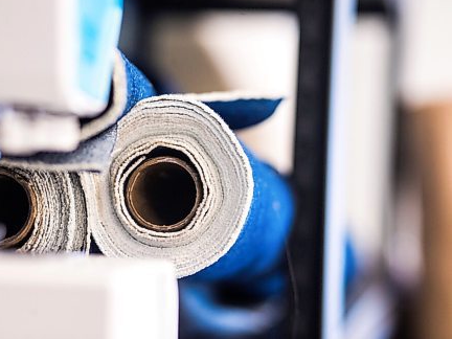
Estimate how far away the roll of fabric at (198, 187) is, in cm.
58.4
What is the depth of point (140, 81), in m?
0.594
